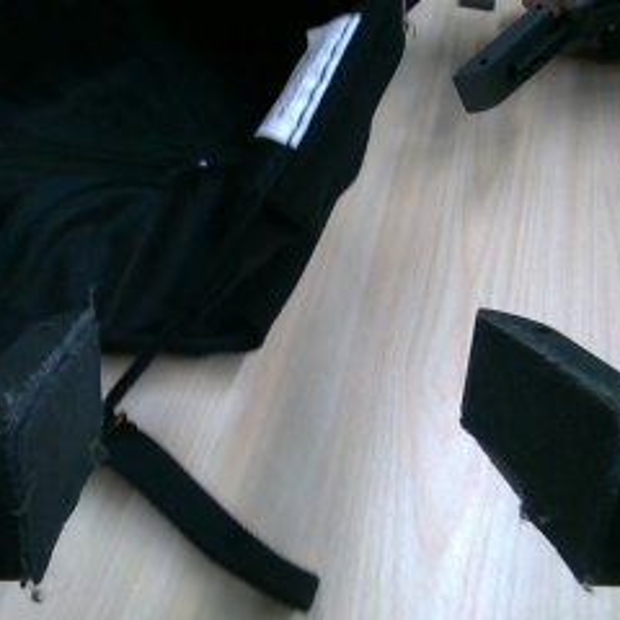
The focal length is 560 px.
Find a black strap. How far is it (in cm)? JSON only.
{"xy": [140, 461], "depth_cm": 17.2}
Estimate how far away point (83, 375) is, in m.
0.089
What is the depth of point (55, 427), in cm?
7.9
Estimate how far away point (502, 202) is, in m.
0.246
